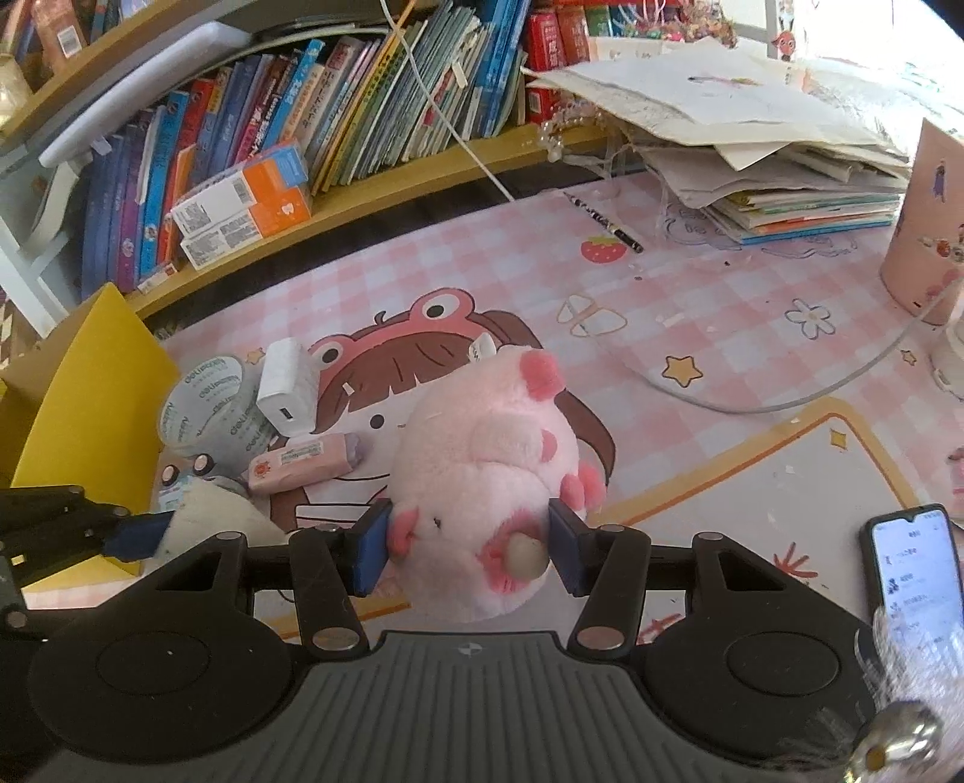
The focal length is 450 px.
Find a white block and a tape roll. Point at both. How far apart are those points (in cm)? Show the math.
White block: pixel (289, 376), depth ≈ 26.9 cm
Tape roll: pixel (219, 427), depth ≈ 25.4 cm
Gap in the image plane ≈ 5.6 cm
Depth gap = 26.9 - 25.4 = 1.5 cm
Straight-line distance = √(gap in the image plane² + depth gap²) = √(5.6² + 1.5²) = 5.8 cm
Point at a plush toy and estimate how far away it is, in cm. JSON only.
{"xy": [487, 447], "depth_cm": 13.8}
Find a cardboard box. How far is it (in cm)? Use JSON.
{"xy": [82, 400], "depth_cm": 23.4}
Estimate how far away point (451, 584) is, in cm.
12.2
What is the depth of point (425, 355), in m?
0.31
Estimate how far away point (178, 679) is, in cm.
4.1
